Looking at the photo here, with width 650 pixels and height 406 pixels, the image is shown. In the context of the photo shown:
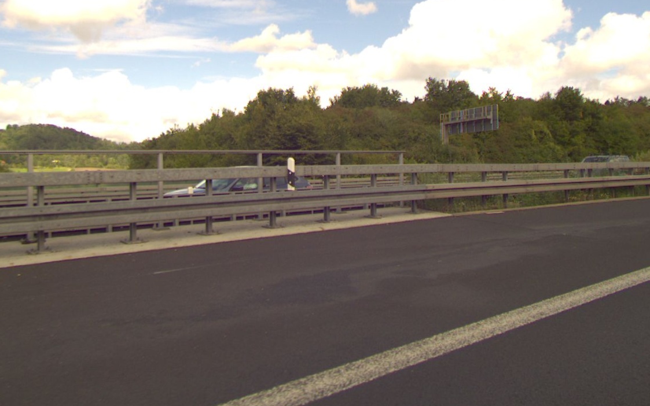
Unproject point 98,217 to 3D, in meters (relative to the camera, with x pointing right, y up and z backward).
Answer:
(-3.08, -0.19, -7.63)

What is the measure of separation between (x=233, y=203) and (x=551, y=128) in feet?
260

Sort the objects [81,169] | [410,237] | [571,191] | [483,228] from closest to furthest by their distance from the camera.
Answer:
1. [81,169]
2. [410,237]
3. [483,228]
4. [571,191]

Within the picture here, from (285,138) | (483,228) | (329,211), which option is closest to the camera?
(483,228)

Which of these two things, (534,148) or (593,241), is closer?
(593,241)

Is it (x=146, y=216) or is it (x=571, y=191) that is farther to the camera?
(x=571, y=191)

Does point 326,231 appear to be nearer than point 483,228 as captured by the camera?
Yes

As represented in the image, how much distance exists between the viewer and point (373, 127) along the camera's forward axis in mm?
69243

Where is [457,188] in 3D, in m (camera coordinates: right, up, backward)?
(2.97, 0.33, -13.36)

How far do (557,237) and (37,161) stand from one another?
8330 mm

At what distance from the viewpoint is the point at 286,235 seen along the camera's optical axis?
370 inches

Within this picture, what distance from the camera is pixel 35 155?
826 centimetres

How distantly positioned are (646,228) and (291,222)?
21.5 ft

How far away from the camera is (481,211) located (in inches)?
533

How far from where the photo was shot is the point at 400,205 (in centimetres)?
1409

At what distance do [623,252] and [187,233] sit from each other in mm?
6373

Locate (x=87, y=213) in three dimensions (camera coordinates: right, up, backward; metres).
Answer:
(-3.23, -0.15, -7.60)

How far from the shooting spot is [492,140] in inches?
3035

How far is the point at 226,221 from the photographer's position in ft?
34.4

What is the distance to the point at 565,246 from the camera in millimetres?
9028

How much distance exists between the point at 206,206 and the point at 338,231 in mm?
2417

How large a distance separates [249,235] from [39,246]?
3103 mm

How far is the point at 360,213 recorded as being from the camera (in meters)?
12.2
